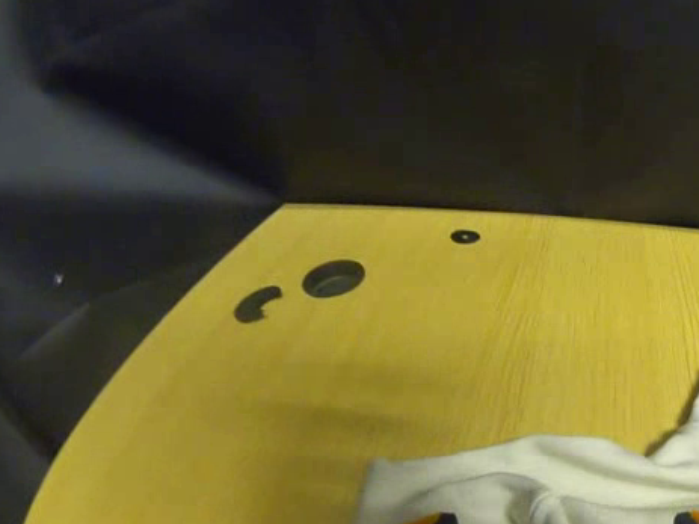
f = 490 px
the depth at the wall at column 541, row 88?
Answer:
33.9 cm
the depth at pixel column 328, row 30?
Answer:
36.5 cm
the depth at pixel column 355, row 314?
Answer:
38.1 cm
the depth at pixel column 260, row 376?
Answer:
34.2 cm
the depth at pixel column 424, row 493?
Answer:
21.3 cm
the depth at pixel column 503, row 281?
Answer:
37.5 cm
